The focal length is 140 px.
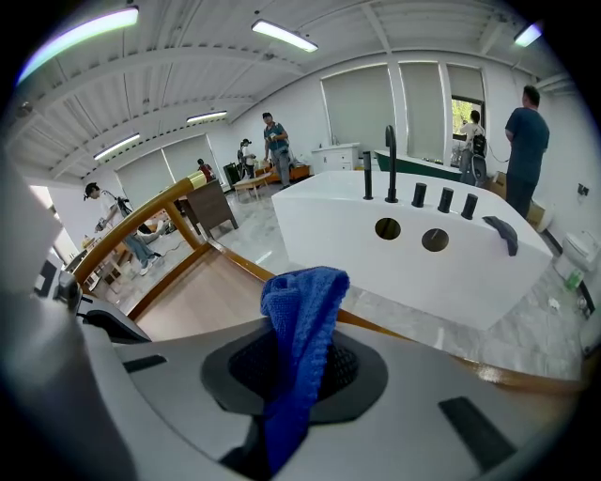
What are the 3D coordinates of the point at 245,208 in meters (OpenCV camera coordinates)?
(-1.054, -0.825, 2.743)

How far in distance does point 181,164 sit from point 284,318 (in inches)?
232.06

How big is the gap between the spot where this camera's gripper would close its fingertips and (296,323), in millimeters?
33

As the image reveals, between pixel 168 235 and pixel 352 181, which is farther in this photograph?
pixel 168 235

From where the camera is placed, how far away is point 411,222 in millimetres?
464

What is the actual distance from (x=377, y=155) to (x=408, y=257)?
1.946 metres

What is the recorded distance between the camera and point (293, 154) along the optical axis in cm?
365.7

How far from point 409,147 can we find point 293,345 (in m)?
3.836

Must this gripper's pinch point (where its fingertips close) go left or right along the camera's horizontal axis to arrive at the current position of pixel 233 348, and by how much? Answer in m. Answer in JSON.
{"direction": "left", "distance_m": 0.025}

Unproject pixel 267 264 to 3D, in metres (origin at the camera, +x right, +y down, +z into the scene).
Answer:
(-0.273, 0.143, 1.266)

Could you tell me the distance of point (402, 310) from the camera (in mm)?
675

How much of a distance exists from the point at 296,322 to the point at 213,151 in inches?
243.03

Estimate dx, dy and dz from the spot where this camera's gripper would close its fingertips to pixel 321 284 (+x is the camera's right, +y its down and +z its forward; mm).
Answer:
(21, -33, -27)

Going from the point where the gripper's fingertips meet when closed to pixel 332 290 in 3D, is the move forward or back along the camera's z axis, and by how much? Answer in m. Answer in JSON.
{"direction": "back", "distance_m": 0.030}

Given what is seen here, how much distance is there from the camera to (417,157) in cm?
218.4

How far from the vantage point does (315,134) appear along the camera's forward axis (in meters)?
2.995

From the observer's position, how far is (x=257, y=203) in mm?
2816

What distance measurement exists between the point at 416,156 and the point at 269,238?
3.433 meters

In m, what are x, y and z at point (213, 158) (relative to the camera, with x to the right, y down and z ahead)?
(-3.080, -3.329, 4.283)

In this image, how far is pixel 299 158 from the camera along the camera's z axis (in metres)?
3.590

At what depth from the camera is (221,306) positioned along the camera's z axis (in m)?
0.151

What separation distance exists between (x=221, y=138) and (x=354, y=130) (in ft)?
14.977

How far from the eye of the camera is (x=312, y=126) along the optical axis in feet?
9.503

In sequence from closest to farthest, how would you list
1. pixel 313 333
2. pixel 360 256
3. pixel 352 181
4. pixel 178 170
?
pixel 313 333 < pixel 360 256 < pixel 352 181 < pixel 178 170

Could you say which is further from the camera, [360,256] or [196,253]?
[360,256]

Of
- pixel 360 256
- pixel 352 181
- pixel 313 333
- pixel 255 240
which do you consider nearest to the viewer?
pixel 313 333

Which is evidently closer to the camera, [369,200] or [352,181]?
[369,200]
